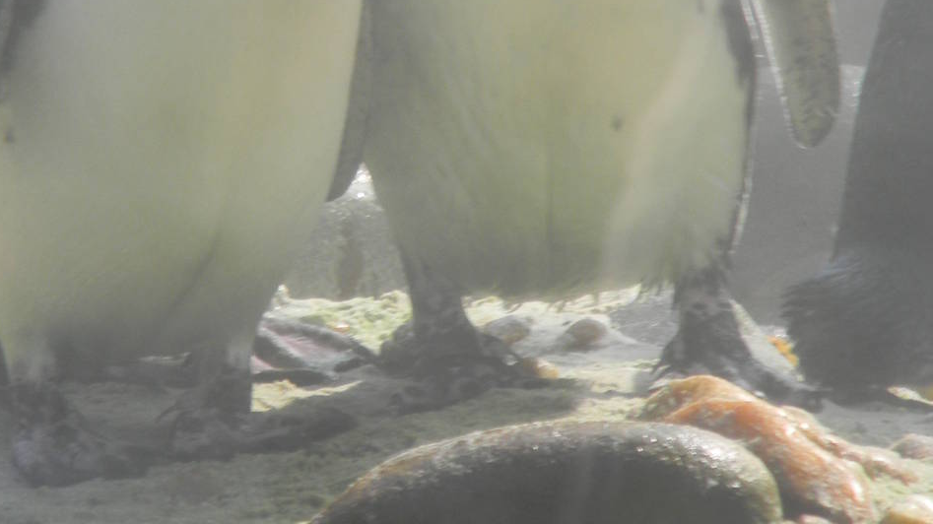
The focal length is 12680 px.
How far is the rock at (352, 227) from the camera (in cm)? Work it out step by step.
Opposite edges: (362, 170), (361, 297)
True size ~ 7.6 cm
Apparent size = sqrt((362 - 361)**2 + (297 - 170)**2) = 127 px
Distance from the camera = focal length * true size / apparent size = 12680 * 7.6 / 127 = 758.8 cm
